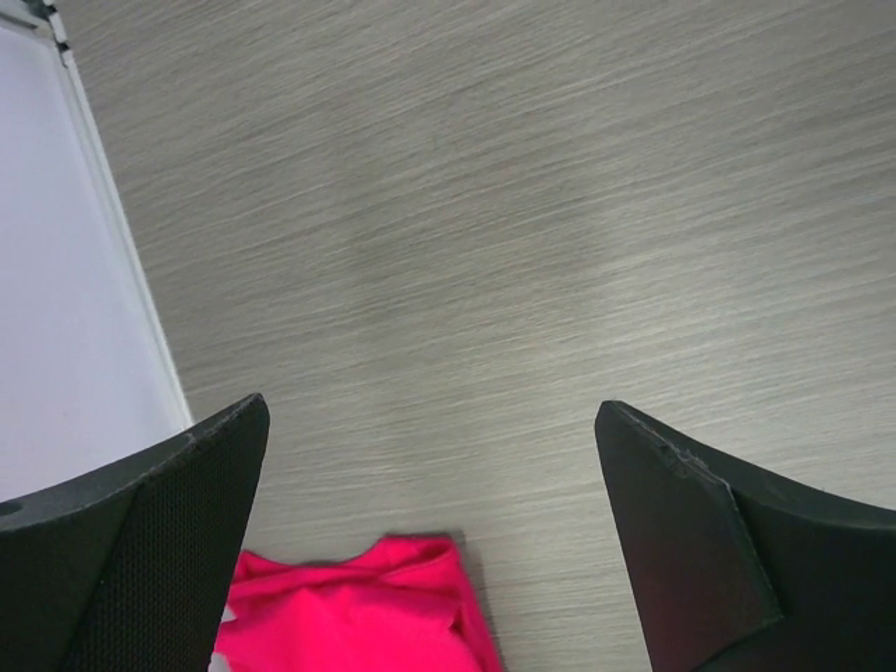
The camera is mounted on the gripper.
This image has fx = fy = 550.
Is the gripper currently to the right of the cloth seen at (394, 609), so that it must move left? Yes
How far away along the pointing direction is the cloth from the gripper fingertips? 2.3cm
